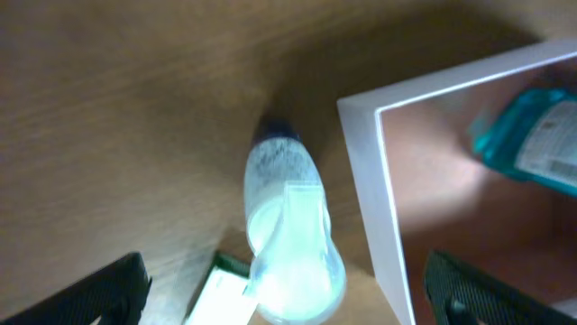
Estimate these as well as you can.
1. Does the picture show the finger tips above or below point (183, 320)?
In the picture, the finger tips are above point (183, 320).
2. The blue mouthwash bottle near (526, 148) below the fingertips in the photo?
No.
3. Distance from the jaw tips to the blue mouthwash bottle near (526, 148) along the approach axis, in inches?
Estimated 5.4 in.
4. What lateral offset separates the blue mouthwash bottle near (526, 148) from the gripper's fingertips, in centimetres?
Something like 18.4 cm right.
